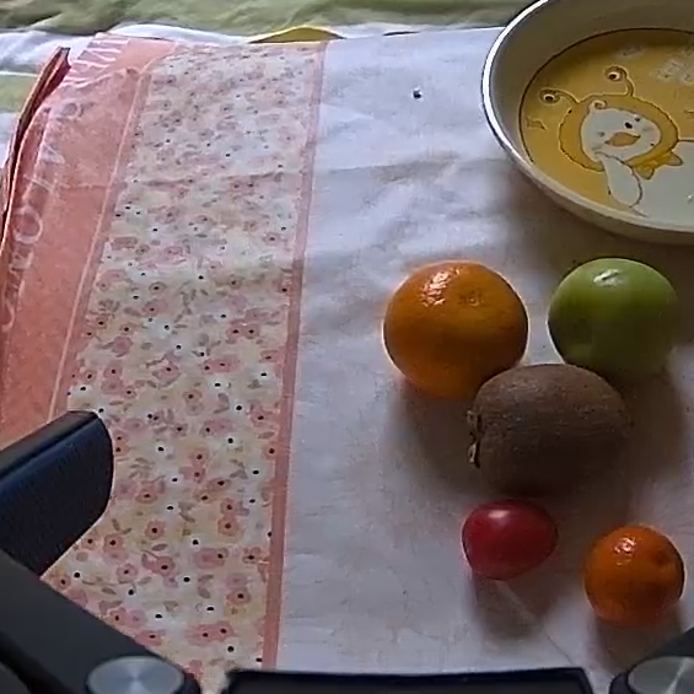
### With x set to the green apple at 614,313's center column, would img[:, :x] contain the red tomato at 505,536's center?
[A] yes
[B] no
A

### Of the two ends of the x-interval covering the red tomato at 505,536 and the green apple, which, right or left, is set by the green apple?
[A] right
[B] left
A

